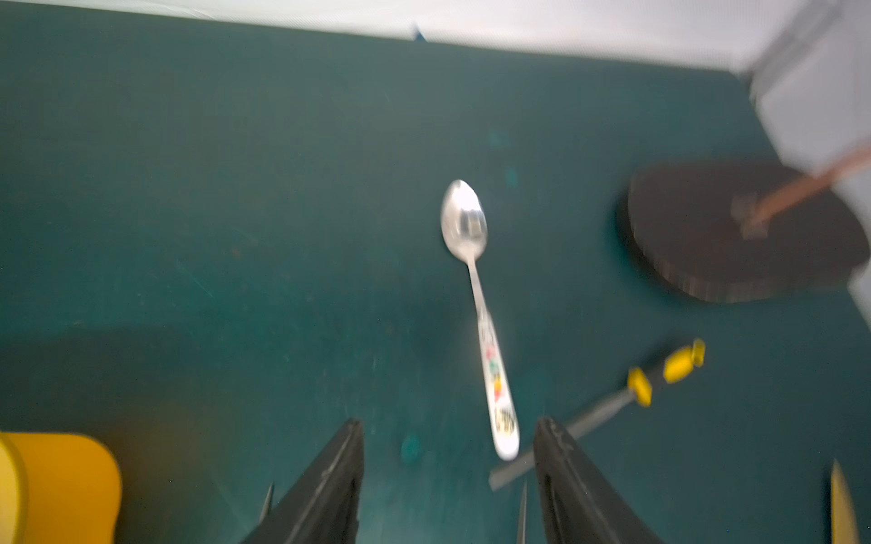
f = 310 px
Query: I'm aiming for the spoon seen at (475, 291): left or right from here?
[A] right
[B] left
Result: A
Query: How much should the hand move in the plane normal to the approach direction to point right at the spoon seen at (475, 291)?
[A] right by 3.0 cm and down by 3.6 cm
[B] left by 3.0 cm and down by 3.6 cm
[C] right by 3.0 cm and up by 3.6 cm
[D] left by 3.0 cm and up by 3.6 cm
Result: A
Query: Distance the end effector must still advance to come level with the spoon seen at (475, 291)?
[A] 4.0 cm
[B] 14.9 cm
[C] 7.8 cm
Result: B
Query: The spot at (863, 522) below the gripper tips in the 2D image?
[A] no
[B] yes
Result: B
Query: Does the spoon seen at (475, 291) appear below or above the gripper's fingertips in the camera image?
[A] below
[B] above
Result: B
